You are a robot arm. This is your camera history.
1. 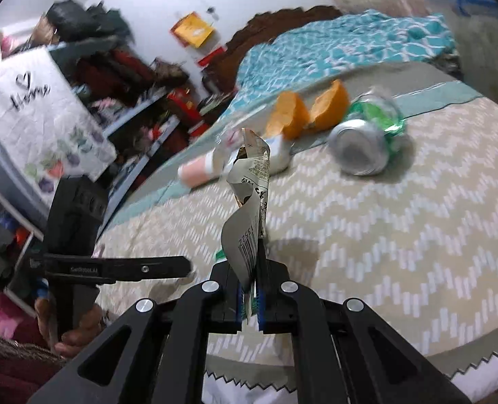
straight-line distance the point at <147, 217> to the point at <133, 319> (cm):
46.9
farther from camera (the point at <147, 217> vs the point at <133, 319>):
point at <147, 217>
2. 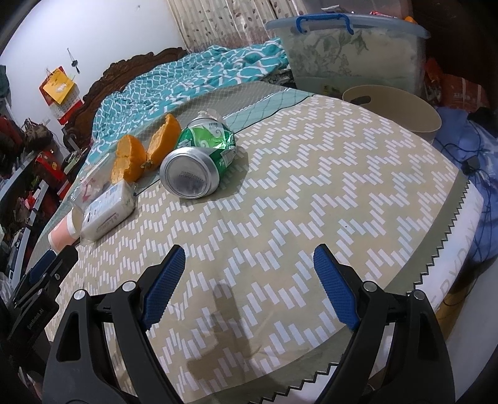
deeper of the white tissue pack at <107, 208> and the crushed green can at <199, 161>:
white tissue pack
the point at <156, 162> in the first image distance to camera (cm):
166.1
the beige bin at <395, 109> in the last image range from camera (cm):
32.3
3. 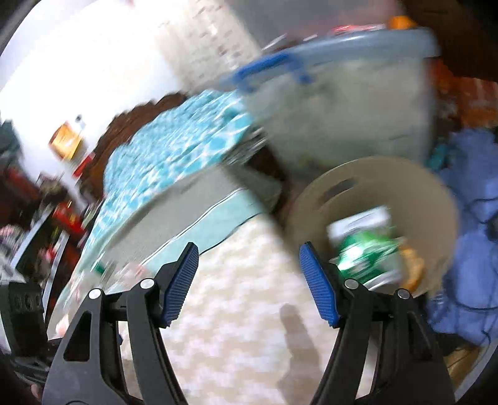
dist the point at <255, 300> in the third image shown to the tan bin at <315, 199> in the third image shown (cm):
17.3
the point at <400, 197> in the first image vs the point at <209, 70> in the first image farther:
point at <209, 70> in the first image
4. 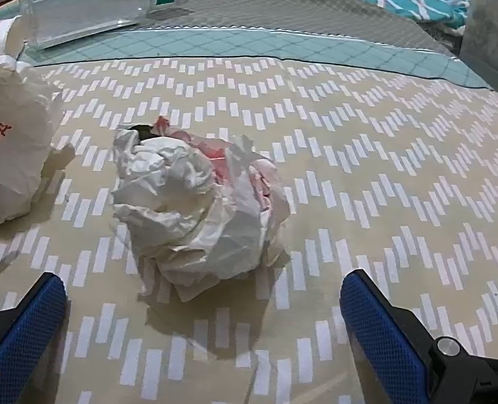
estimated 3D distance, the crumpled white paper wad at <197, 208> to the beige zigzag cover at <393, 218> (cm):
10.5
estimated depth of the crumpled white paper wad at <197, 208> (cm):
8.7
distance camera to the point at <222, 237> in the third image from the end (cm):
17.0
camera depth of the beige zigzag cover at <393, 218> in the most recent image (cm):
15.1
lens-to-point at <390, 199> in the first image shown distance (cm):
16.2
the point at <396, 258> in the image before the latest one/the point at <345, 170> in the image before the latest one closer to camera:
point at <396, 258> in the image before the latest one
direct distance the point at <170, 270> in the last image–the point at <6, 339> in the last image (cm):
5.2
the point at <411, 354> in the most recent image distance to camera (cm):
6.9
